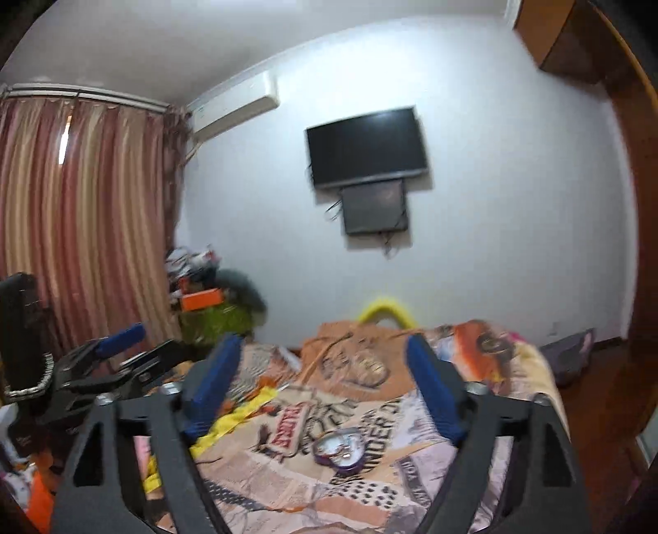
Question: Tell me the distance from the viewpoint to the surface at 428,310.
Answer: about 5 feet

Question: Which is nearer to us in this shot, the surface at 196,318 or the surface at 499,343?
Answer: the surface at 499,343

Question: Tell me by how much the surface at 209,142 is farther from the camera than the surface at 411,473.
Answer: about 5 feet

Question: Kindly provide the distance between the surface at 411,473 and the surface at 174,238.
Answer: about 8 feet

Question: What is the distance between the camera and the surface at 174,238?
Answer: about 7 feet

